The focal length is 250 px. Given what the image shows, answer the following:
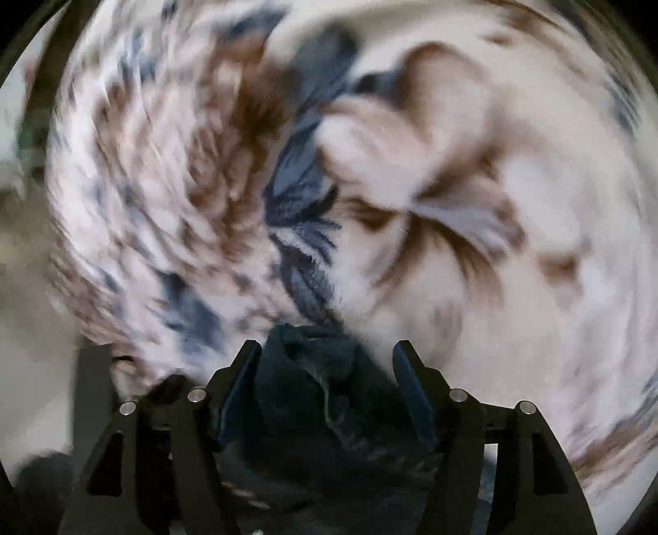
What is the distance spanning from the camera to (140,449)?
0.045m

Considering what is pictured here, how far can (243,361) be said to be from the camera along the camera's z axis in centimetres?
9.6

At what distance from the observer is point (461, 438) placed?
0.163ft

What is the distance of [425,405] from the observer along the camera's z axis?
6.9 centimetres

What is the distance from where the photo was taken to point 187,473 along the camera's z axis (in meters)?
0.039

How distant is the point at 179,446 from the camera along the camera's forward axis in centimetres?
4.7
